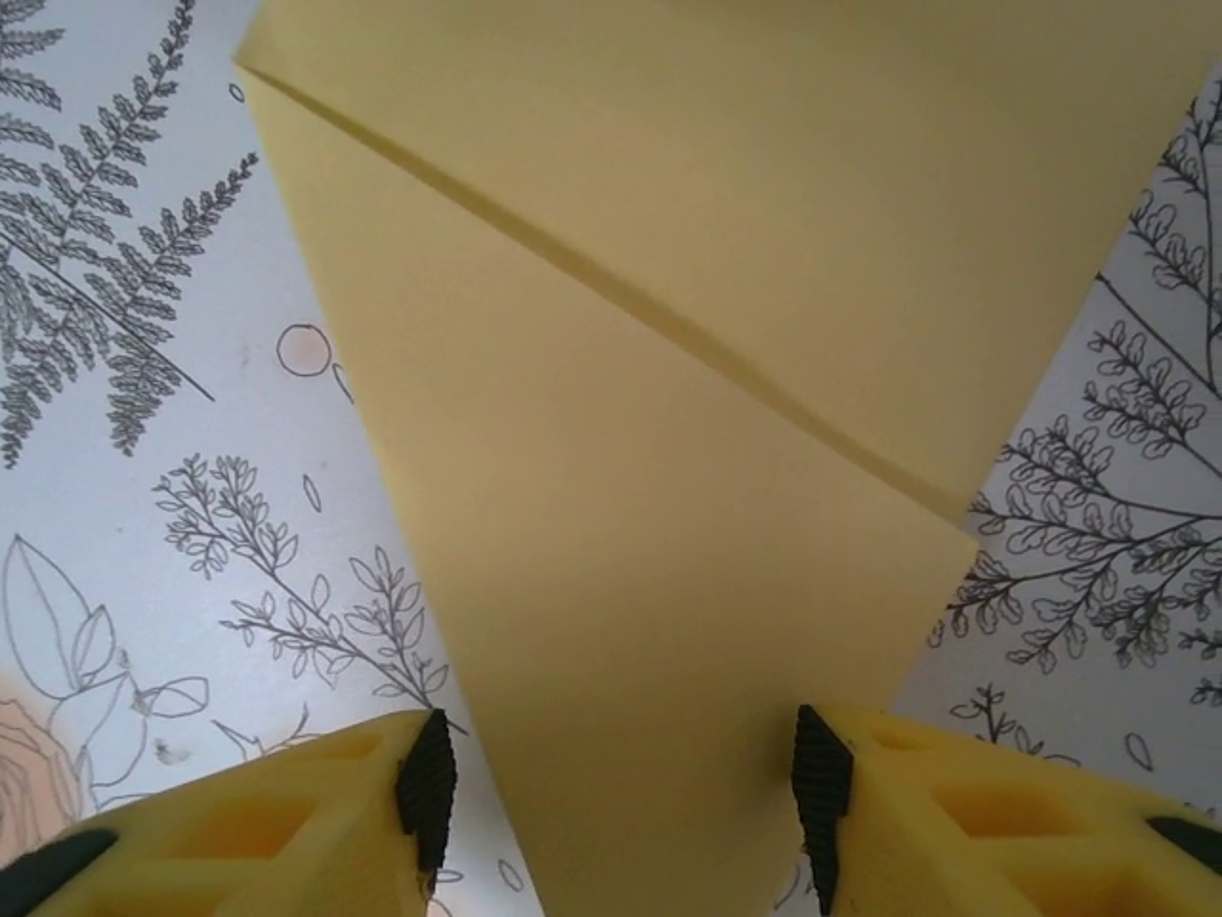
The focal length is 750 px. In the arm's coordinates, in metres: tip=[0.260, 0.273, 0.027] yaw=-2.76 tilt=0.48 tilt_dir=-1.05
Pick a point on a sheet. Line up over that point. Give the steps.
Sheet: pixel (631, 478)
Where the gripper would land: (632, 709)
Error right in the image ≈ 0.000 m
Error up in the image ≈ 0.033 m
Image right, in the arm's axes = (cos(yaw), sin(yaw)) = (cos(-2.76), sin(-2.76)) = (-0.928, -0.372)
Image up, in the arm's axes = (-sin(yaw), cos(yaw)) = (0.372, -0.928)
Move = error right × image right + error up × image up = 0.000 × (-0.928, -0.372) + 0.033 × (0.372, -0.928) = (0.012, -0.031) m
Target = tip + move = (0.260, 0.273) + (0.012, -0.031) = (0.272, 0.242) m
Distance to move = √(0.012² + (-0.031)²) = 0.033 m
Lined up to begin with (within 0.02 m)? 0.033 ≥ 0.02, so no
